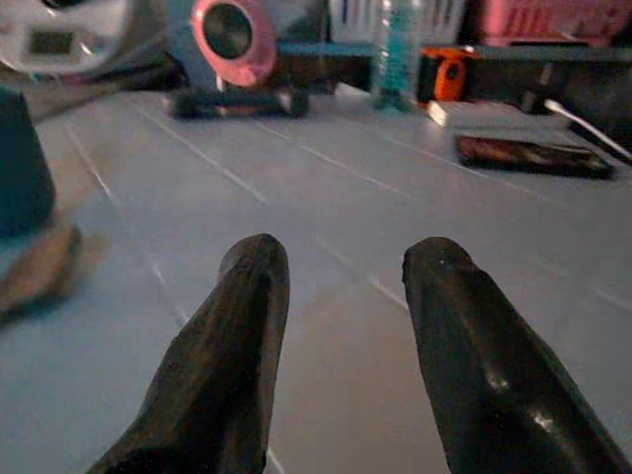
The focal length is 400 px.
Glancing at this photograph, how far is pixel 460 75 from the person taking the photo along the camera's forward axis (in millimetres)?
570

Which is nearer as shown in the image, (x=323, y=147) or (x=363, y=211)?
(x=363, y=211)

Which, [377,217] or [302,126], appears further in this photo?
[302,126]

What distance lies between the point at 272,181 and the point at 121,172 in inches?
5.92

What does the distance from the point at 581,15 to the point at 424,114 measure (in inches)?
10.32

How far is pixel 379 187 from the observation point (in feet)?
1.141

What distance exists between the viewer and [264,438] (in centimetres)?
7.2

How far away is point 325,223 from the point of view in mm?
293

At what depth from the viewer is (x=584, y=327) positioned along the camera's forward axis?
197 millimetres

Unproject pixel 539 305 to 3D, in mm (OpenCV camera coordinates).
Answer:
(119, 38, 212)

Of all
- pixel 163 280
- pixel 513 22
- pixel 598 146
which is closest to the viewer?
pixel 163 280

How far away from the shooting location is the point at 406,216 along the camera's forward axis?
0.301 m

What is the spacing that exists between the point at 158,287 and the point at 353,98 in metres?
0.503

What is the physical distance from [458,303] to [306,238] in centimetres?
20.9

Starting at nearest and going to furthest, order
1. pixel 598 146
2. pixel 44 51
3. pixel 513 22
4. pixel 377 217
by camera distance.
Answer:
pixel 377 217 < pixel 598 146 < pixel 513 22 < pixel 44 51

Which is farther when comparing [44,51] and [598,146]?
[44,51]

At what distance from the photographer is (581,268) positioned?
0.238 m

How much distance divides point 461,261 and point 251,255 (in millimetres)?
44

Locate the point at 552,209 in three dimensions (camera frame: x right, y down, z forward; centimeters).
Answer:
(18.1, -1.8, 30.5)

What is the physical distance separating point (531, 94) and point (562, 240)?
14.06 inches

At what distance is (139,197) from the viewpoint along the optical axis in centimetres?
34.0

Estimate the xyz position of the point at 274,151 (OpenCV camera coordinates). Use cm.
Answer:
(-4.6, -8.9, 43.2)

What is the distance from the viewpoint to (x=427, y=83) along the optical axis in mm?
578
